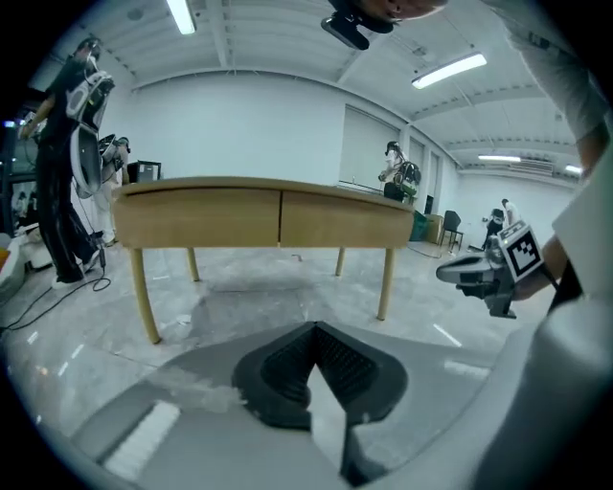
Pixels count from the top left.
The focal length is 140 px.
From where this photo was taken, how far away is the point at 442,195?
Roughly 3.22m from the viewpoint.

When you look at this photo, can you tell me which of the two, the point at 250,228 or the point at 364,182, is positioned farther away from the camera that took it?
The point at 364,182.

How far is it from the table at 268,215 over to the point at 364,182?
Around 2.93m.

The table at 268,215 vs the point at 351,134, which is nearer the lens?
It's the table at 268,215.

